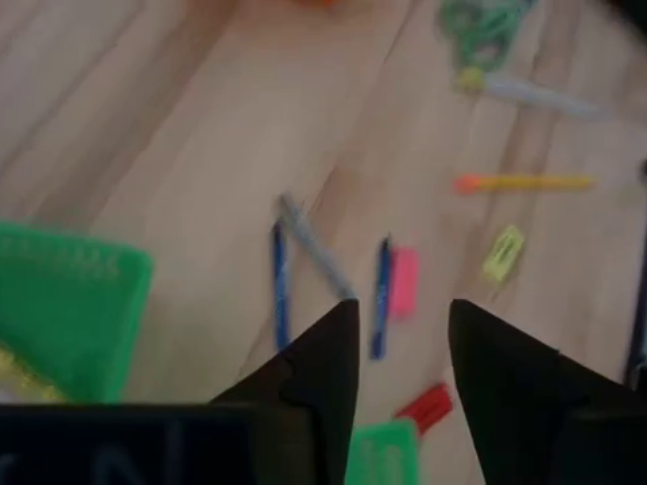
For alignment with the green bin @ (28, 303), what lateral step should the arm take?
About 18.7 cm to the left, I think.
Which way is the pens @ (320, 256), left or right of the gripper jaws?
The answer is left.
Ignoring left-right and up-down, how far ahead of the fingers along the gripper's axis is the green bin @ (28, 303)?
About 10.3 cm along the axis.
